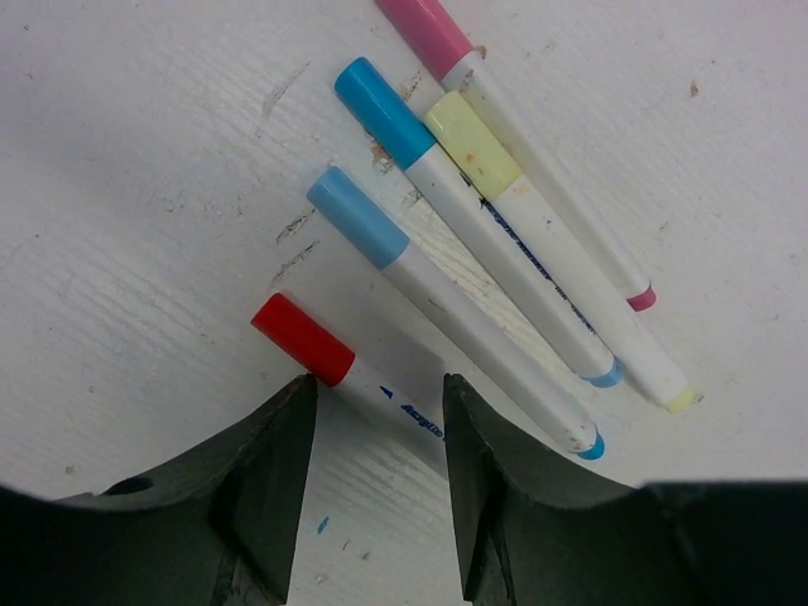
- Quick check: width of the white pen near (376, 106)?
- 1.3 centimeters
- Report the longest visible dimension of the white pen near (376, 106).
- 12.1 centimeters
